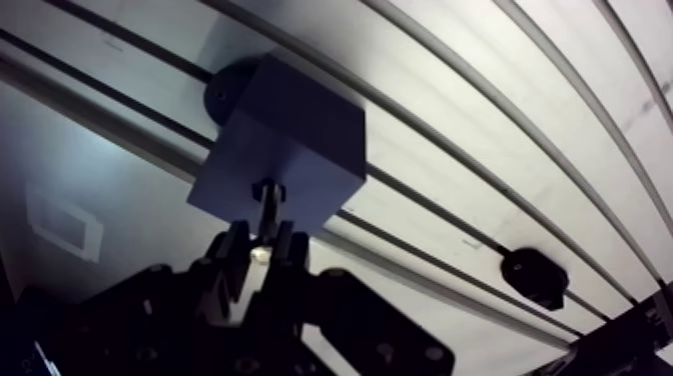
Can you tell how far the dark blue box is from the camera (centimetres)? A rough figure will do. 18 centimeters
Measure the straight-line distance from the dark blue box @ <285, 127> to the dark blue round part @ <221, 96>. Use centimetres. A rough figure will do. 7 centimeters
